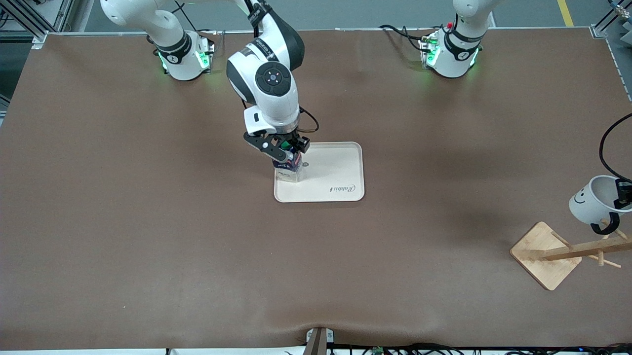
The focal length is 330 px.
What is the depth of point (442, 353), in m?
0.938
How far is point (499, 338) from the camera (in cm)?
94.5
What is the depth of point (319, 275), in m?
1.017
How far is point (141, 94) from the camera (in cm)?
126.1
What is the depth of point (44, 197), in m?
1.127
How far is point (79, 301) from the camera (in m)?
0.999
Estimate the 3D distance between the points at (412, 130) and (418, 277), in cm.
51.4
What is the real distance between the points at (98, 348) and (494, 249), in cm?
123.6
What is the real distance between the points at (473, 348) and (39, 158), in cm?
157.7
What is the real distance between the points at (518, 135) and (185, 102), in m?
1.245
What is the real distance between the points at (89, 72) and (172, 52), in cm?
44.4
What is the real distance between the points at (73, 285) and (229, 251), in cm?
49.1
